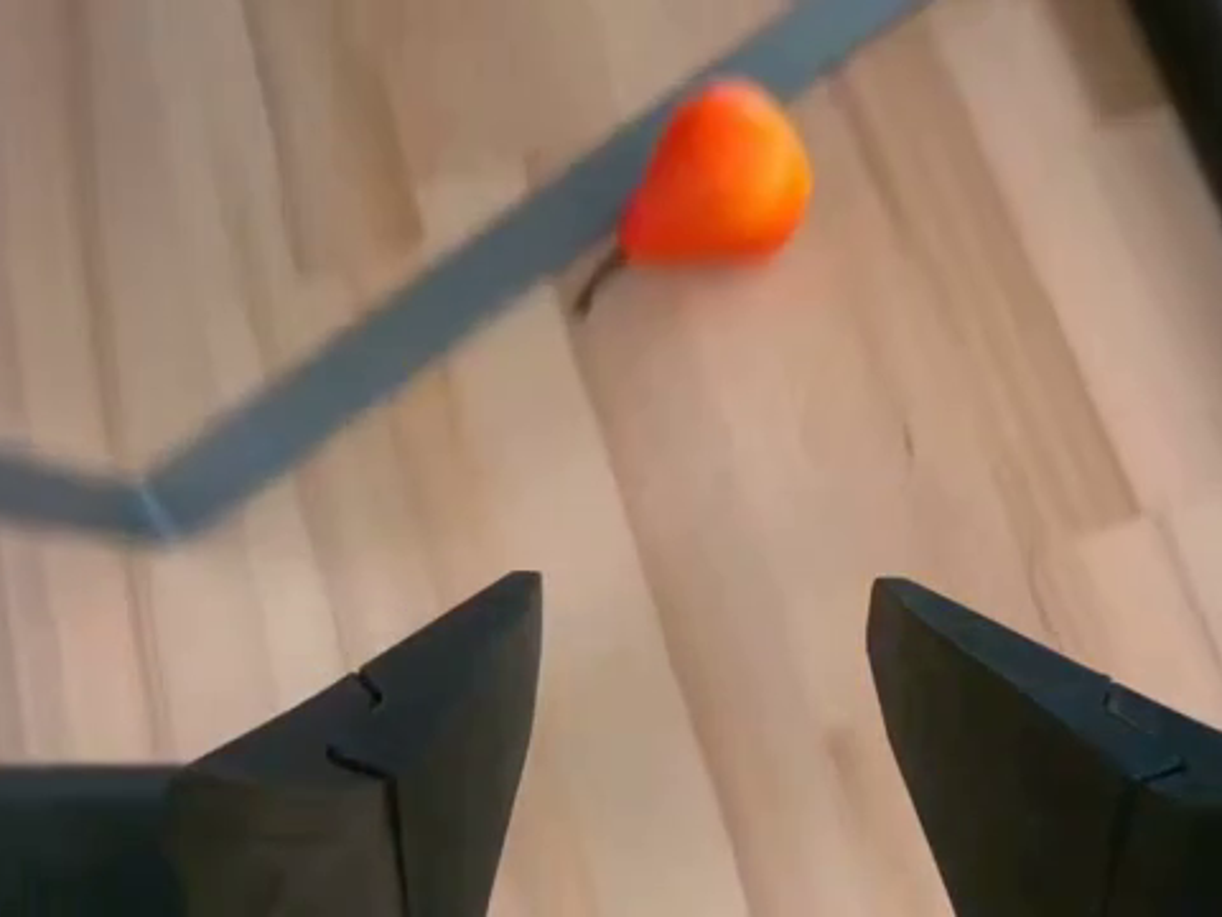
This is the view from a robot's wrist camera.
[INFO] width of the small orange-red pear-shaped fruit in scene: 3cm
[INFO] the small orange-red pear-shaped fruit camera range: 14cm
